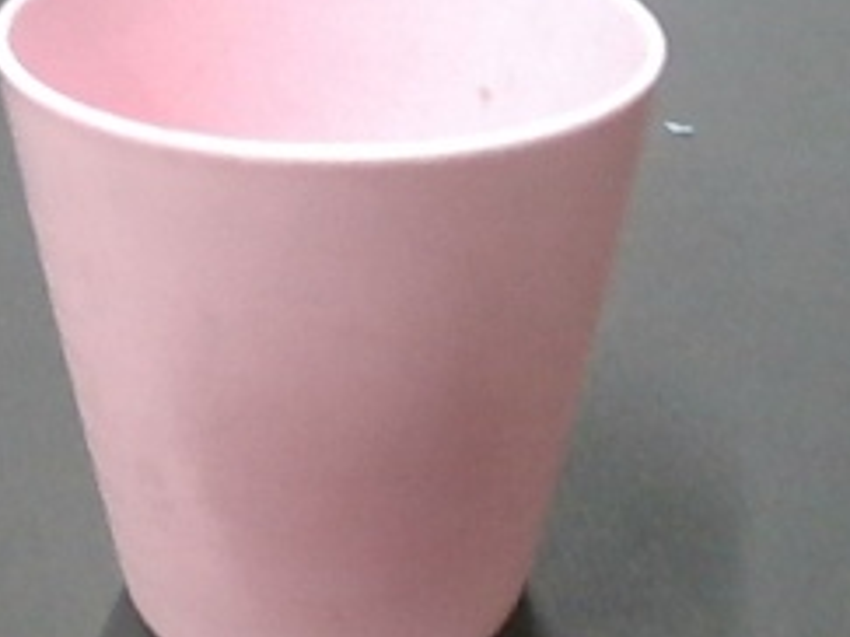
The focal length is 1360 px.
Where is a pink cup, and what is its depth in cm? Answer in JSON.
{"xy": [330, 159], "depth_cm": 12.2}
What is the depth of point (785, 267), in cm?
27.4
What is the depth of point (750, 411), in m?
0.230
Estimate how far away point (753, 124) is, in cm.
34.1
